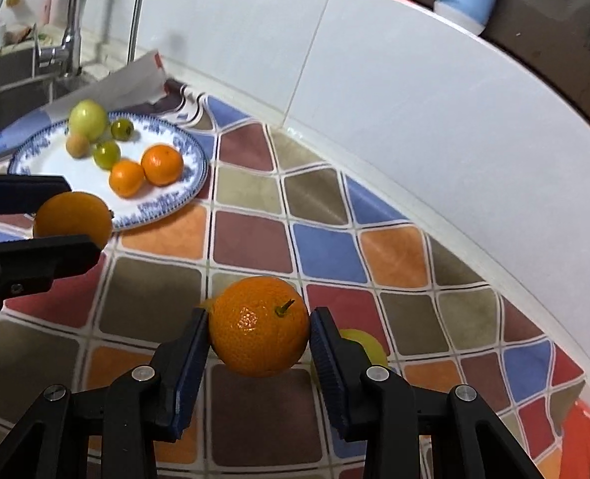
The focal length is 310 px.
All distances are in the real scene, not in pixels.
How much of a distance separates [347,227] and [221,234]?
14.0cm

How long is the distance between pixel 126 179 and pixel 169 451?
21.8cm

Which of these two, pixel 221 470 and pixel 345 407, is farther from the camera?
pixel 221 470

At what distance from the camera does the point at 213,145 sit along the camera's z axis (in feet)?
1.211

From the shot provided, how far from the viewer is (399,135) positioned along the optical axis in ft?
0.993

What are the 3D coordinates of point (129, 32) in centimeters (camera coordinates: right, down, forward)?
(-31.4, -41.1, 44.1)

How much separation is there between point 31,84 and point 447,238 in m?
0.772

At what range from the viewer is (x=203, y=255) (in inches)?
9.52

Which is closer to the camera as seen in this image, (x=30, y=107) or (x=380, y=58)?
(x=380, y=58)

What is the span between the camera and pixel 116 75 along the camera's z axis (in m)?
0.326

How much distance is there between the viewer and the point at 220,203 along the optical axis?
0.965 feet

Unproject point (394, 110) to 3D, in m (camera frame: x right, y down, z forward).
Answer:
(0.108, -0.133, 0.293)

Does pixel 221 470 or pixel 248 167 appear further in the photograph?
pixel 248 167

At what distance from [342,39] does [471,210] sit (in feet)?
0.747

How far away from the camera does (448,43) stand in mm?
228

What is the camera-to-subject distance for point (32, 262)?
0.242 feet

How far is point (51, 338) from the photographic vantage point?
14.4 centimetres
